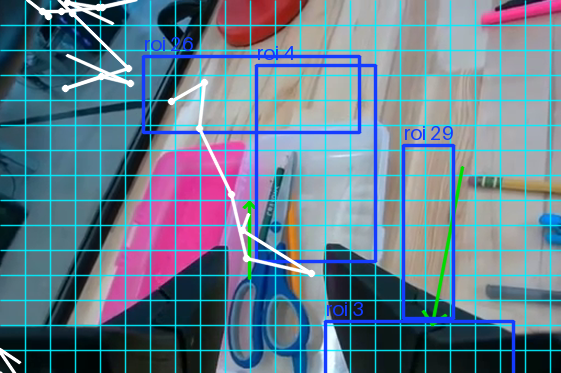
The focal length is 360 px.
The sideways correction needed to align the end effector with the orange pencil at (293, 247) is 3.0 cm to the right.
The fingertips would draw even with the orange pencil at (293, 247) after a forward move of 17.6 cm.
